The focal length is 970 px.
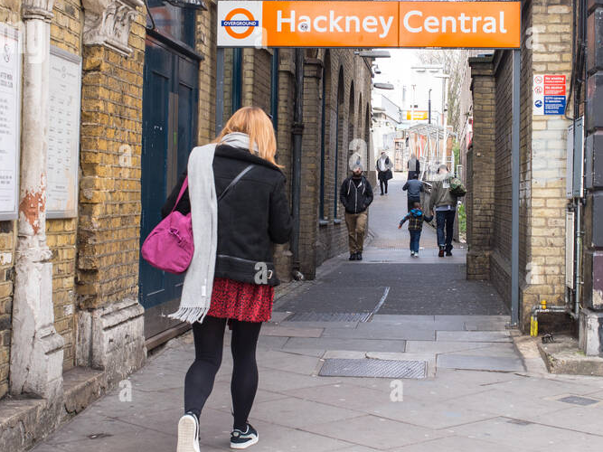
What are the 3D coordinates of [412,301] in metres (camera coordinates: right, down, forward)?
(1.43, 0.97, 12.41)

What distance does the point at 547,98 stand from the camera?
8856 millimetres

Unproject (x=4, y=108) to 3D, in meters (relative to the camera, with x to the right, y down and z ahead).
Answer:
(-1.62, -0.64, 5.48)

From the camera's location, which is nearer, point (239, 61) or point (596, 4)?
point (596, 4)

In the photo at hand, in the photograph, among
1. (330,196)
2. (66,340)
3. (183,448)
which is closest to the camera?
(183,448)

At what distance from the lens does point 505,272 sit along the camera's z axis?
39.9ft

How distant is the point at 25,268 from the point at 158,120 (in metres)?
3.07

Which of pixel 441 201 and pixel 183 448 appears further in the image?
pixel 441 201

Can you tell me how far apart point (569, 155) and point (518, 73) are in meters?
0.95

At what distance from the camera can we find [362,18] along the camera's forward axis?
9.29 m

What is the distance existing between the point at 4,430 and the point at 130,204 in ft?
9.02

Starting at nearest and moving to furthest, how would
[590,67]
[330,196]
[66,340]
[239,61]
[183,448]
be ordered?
1. [183,448]
2. [66,340]
3. [590,67]
4. [239,61]
5. [330,196]

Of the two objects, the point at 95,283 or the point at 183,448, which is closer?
the point at 183,448

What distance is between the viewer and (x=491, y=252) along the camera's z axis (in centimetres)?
1486

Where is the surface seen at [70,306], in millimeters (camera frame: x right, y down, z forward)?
(-1515, 527, 6623)

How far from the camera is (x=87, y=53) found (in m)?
6.88

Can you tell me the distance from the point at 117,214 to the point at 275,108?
7279 mm

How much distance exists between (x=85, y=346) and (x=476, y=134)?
970 cm

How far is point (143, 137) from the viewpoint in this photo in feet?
27.0

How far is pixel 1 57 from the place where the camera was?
547 cm

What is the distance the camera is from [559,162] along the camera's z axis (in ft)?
29.3

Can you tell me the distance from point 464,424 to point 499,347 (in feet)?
9.47

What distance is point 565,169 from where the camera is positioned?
890 centimetres
